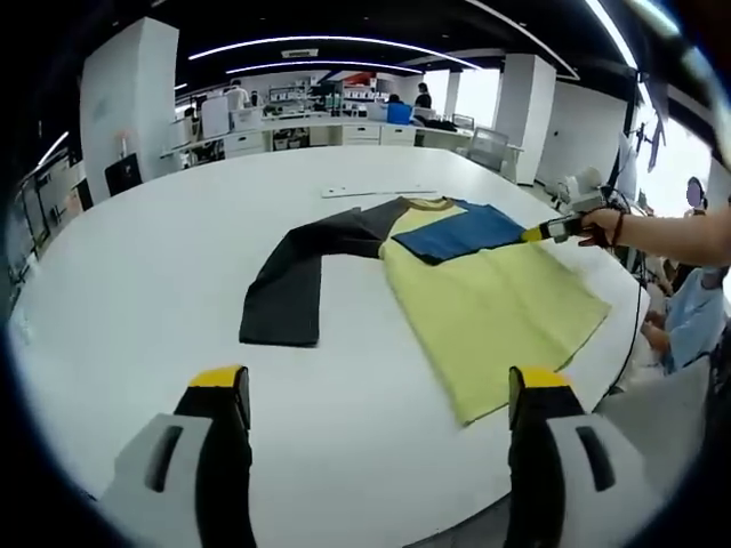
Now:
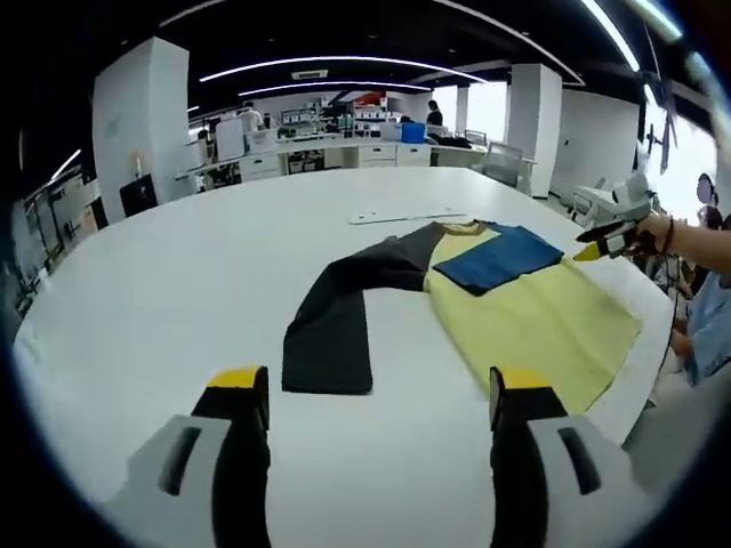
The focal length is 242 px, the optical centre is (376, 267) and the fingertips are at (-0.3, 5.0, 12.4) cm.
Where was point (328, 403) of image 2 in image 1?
[279, 355]
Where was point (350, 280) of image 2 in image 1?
[308, 245]
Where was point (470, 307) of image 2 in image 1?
[423, 276]
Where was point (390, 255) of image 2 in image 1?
[350, 224]
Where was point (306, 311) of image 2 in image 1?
[267, 273]
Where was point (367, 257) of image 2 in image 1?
[327, 225]
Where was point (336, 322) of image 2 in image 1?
[293, 283]
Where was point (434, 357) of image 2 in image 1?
[383, 321]
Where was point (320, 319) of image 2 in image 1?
[279, 279]
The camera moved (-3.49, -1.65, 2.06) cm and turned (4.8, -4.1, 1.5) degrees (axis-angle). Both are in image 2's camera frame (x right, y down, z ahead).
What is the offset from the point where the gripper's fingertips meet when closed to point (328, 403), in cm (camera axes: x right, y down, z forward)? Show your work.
Match in image 1: (279, 355)
Lens distortion: too large to triangulate
Estimated depth ~ 18.8 cm
Right of the camera ~ -4.3 cm
Down from the camera ~ 12.1 cm
Offset = (right, down, depth) - fingertips = (-4.3, 12.1, 18.8) - (-0.3, 5.0, 12.4) = (-4.0, 7.1, 6.4) cm
Is that point where the fingertips would close? no
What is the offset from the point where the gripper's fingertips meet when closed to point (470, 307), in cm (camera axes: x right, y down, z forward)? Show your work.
Match in image 1: (423, 276)
Lens distortion: too large to triangulate
Estimated depth ~ 29.0 cm
Right of the camera ~ 11.9 cm
Down from the camera ~ 5.1 cm
Offset = (right, down, depth) - fingertips = (11.9, 5.1, 29.0) - (-0.3, 5.0, 12.4) = (12.2, 0.1, 16.6) cm
Is that point where the fingertips would close? no
